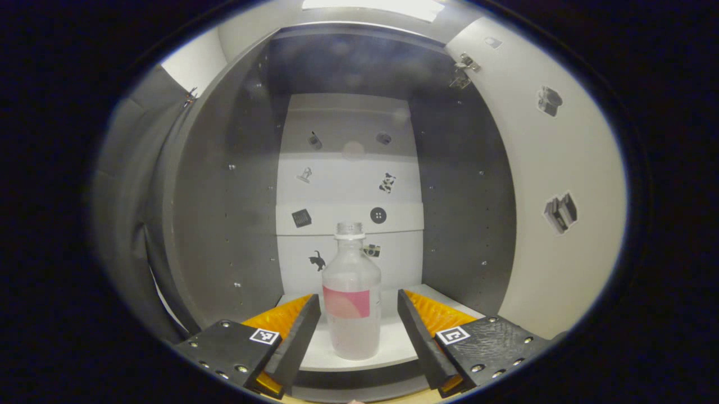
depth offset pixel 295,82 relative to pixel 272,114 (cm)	5.9
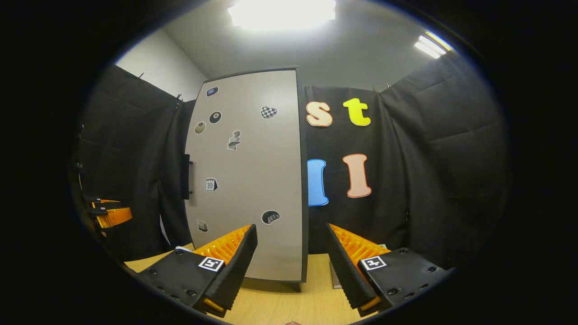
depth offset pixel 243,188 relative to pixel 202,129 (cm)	-5.6
